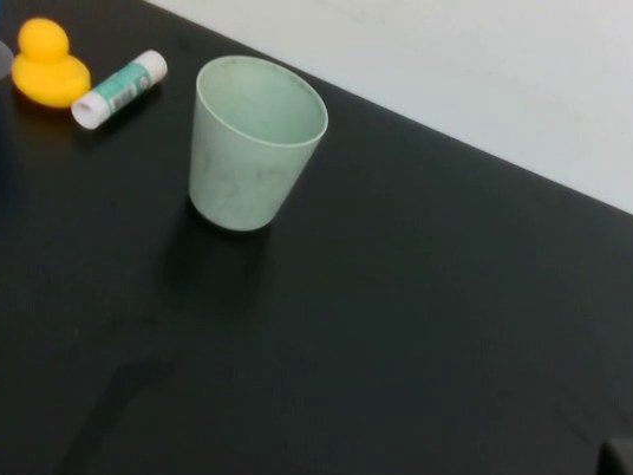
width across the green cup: 73 millimeters
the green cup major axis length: 106 millimeters
